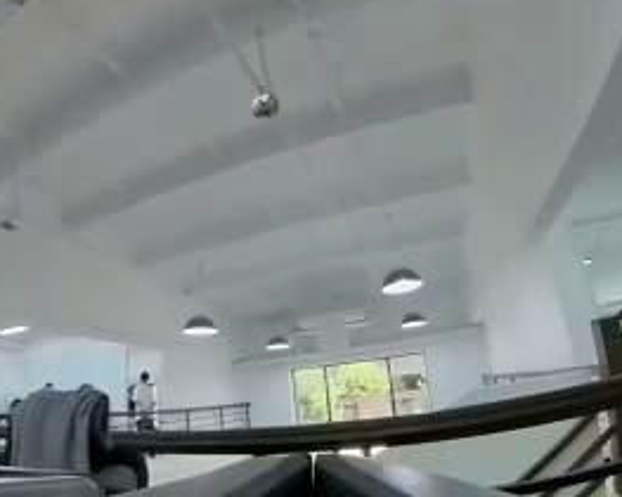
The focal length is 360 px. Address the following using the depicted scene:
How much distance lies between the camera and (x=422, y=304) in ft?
20.511

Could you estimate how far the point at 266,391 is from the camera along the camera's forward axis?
5.911 metres

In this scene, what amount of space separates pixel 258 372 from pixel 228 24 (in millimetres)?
5301

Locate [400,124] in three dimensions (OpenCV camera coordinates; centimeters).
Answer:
(93.1, -131.0, 359.6)

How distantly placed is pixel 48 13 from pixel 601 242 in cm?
525.2

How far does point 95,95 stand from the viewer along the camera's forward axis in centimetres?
276.3

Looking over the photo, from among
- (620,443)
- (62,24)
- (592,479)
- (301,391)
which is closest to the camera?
(592,479)

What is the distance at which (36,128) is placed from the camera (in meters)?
2.895

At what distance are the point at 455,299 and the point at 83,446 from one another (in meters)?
6.178

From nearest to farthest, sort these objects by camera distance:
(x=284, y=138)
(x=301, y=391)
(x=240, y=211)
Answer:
1. (x=284, y=138)
2. (x=240, y=211)
3. (x=301, y=391)

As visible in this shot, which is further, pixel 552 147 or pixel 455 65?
pixel 455 65

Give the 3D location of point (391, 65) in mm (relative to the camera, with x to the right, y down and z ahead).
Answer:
(713, -1663, 3016)

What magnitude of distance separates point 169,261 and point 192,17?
359.4cm

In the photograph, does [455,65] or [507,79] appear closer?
[507,79]

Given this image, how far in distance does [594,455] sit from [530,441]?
0.448 metres

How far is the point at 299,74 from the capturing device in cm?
299.6

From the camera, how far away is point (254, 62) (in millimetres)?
2644

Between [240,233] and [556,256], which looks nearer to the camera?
[556,256]

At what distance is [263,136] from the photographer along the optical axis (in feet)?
11.860

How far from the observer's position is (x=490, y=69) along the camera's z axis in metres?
2.752

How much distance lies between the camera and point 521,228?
296.4 centimetres

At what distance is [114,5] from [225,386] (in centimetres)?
551.0

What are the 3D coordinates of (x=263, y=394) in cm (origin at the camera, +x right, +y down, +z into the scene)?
(-83.8, 253.5, 588.1)
